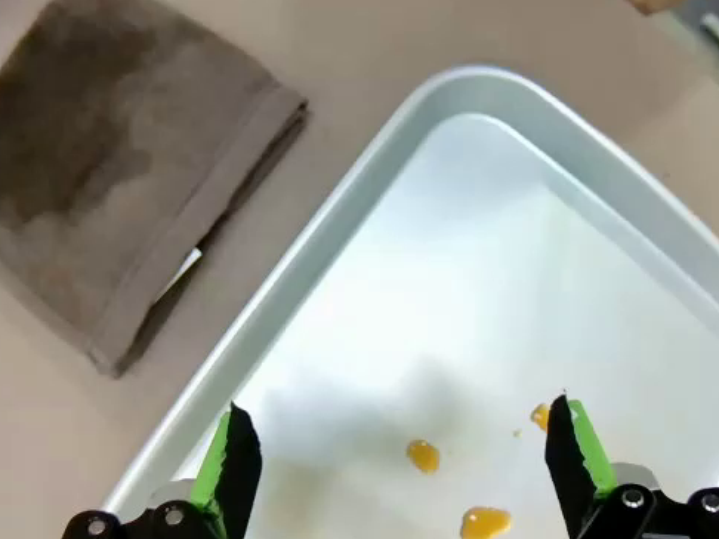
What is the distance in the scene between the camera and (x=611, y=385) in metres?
0.256

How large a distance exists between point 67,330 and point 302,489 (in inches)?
5.33

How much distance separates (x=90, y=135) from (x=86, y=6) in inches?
3.06

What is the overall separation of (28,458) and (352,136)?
232mm

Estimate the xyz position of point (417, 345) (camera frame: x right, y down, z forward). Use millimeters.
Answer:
(27, 36, 250)

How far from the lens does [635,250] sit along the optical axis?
268 mm

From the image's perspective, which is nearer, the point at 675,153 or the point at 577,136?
the point at 577,136

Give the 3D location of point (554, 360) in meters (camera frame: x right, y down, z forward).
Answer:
(0.097, 0.046, 0.255)

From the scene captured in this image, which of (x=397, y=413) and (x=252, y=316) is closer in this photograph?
(x=252, y=316)

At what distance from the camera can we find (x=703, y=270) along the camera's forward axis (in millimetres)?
262

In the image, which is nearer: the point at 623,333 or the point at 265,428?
the point at 265,428

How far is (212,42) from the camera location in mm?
251

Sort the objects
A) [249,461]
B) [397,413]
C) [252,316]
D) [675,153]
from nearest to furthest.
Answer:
1. [249,461]
2. [252,316]
3. [397,413]
4. [675,153]

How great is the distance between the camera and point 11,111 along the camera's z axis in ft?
0.775

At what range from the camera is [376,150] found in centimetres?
23.3

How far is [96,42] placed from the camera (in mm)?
246

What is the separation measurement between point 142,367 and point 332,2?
0.704ft

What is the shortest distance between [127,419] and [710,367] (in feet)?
1.031

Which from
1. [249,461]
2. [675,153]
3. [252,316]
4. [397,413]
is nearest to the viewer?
[249,461]

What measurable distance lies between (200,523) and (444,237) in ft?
0.634

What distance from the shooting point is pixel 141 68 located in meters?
0.248

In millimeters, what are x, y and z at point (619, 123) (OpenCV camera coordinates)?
(150, -84, 280)

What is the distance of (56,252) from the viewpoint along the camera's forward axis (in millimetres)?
231
